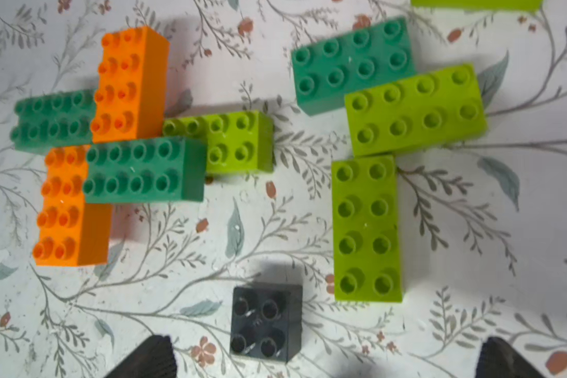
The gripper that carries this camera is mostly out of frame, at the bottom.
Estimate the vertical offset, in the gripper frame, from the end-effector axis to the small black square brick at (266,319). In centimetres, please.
down 5.1 centimetres
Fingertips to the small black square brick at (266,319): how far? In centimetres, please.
8.2 centimetres
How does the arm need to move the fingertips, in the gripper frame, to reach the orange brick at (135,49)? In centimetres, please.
left 11.5 centimetres, up 5.1 centimetres and forward 14.7 centimetres
